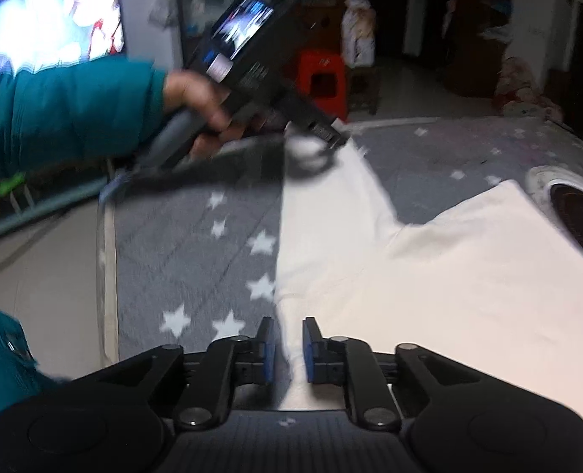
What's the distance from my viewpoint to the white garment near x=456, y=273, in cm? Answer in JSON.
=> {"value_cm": 22.3}
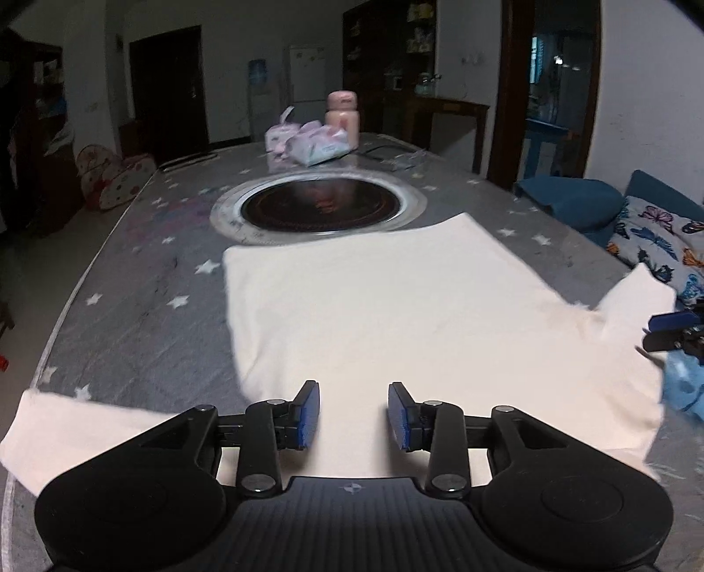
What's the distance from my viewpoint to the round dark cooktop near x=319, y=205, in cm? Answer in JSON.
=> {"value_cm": 44.9}
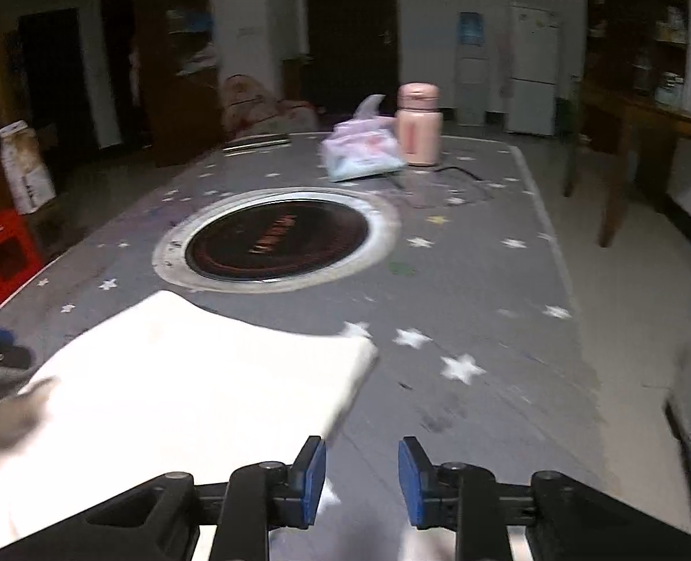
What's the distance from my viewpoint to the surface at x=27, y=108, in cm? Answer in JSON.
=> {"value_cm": 327.7}
